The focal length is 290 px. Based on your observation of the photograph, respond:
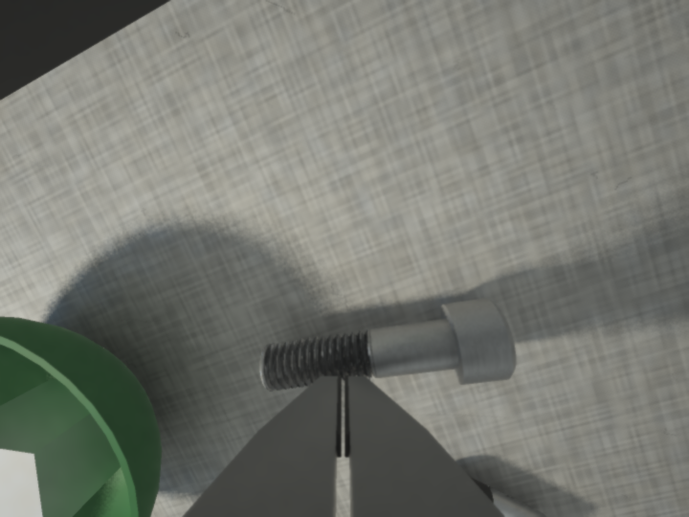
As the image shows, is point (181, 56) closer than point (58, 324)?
Yes

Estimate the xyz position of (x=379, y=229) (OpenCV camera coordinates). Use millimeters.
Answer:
(15, -13, 128)

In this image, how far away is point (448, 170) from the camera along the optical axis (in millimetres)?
121

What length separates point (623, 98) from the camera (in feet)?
0.363

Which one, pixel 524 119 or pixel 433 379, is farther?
pixel 433 379

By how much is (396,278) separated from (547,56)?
102mm

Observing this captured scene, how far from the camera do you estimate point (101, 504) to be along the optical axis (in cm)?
15.2

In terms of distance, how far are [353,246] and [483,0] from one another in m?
0.105

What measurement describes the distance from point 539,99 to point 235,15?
12.5 cm

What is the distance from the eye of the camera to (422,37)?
114mm

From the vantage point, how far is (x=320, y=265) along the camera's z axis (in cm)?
13.3

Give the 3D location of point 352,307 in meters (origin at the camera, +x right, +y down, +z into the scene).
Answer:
(0.004, 0.023, 0.135)

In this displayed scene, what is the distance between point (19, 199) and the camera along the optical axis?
0.467ft

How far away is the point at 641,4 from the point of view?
10.5 centimetres

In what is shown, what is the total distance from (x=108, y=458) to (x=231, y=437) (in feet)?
0.185

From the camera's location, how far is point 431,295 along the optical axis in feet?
0.428

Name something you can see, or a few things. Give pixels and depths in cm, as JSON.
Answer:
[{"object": "bowl", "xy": [100, 396], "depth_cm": 10.7}, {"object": "bolt", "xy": [402, 350], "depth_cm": 11.1}, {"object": "cube", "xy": [51, 454], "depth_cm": 11.5}]

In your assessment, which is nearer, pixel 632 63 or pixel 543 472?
pixel 632 63
